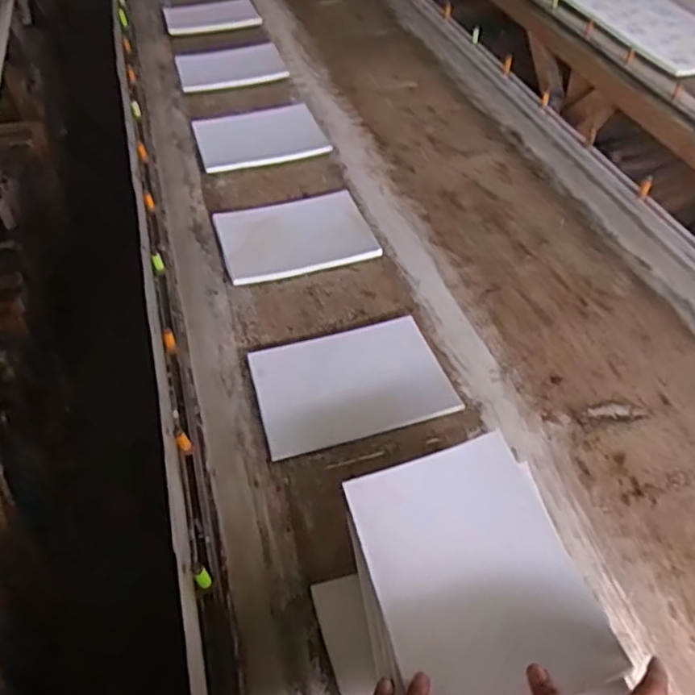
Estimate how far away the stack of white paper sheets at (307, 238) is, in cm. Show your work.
Opposite edges: (221, 251), (368, 224)
True size ≈ 28.2 cm
Size in pixels = √((368 − 221)² + (251 − 224)²) = 149 px
Focal length ≈ 620 px
Depth = focal length × true size ÷ size in pixels = 620 × 28.2 ÷ 149 = 117.3 cm
